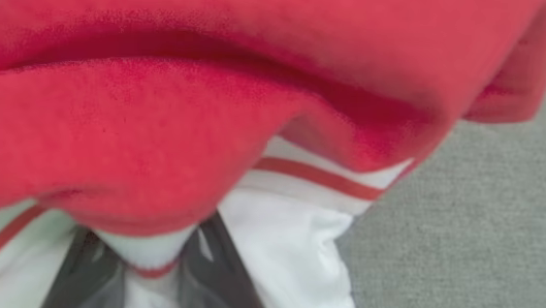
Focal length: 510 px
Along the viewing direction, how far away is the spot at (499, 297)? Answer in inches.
about 7.6 in

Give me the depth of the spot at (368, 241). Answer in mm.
about 195 mm

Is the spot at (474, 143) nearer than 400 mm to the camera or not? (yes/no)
yes

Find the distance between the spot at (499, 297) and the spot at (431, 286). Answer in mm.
about 22 mm

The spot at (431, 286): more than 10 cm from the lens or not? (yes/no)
yes

